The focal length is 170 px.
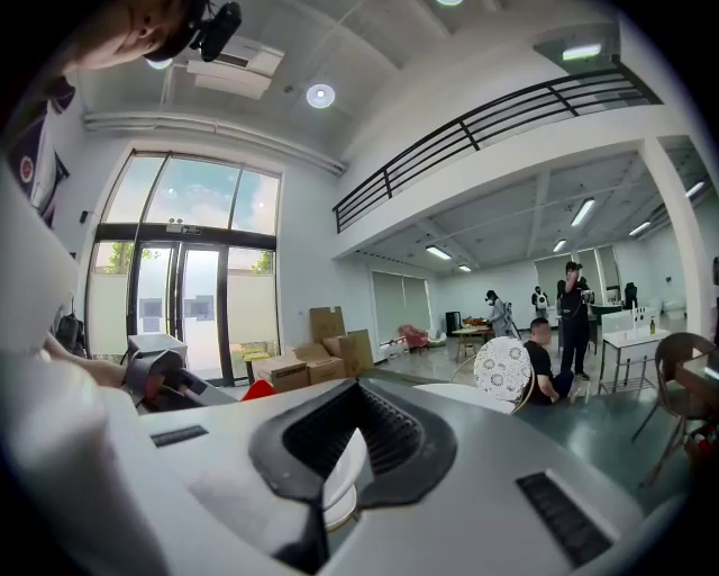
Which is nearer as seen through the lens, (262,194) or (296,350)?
(296,350)

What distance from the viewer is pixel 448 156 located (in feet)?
5.934

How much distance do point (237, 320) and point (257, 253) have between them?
1.250 m

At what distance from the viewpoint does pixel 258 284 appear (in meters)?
2.794

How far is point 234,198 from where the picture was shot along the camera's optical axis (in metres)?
2.560

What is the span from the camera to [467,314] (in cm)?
565.8

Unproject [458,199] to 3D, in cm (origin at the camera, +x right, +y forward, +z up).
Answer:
(122.1, 176.5, 116.4)

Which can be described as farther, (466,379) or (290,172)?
(290,172)

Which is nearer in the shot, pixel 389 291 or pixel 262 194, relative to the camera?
pixel 262 194

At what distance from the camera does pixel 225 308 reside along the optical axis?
2323 millimetres

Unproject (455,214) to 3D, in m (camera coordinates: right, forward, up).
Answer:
(1.628, 2.516, 1.358)

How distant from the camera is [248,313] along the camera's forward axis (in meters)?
2.604

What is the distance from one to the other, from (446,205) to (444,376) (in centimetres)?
283.1

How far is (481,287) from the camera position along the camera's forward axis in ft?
17.539

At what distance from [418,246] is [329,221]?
85.94 inches

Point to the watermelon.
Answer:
(260, 389)

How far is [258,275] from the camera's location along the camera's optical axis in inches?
110.55

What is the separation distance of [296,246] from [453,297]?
5794 mm
